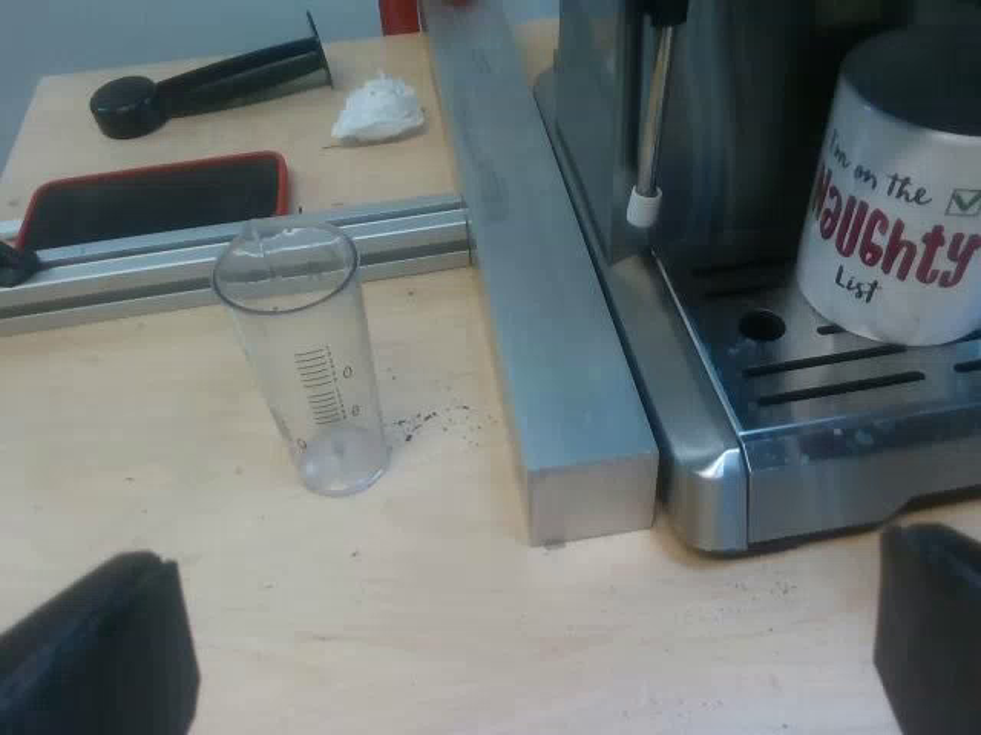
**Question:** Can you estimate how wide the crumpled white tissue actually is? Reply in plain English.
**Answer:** Maybe 37 mm.

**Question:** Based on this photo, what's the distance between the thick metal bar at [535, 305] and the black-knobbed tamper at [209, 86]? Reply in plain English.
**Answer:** The distance is about 327 mm.

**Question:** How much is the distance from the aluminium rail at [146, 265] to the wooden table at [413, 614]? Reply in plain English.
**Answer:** My estimate is 236 mm.

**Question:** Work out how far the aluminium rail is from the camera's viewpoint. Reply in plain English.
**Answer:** Approximately 470 mm.

